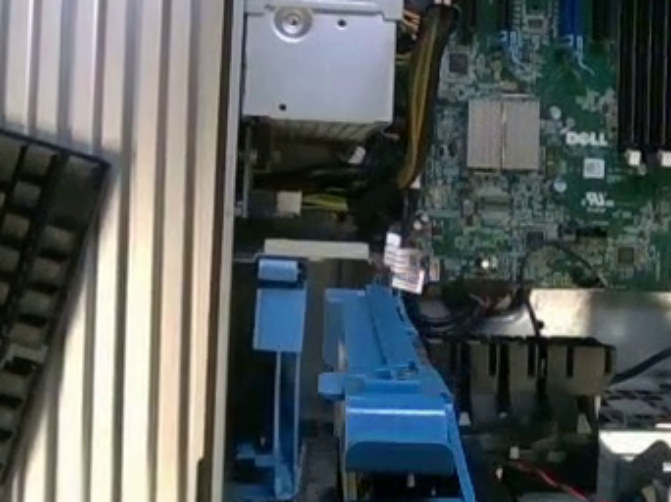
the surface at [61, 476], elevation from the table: 0 cm.
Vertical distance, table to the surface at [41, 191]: 4 cm.
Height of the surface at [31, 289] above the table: 4 cm.
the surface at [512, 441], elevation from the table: 9 cm.
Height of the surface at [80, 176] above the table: 3 cm.
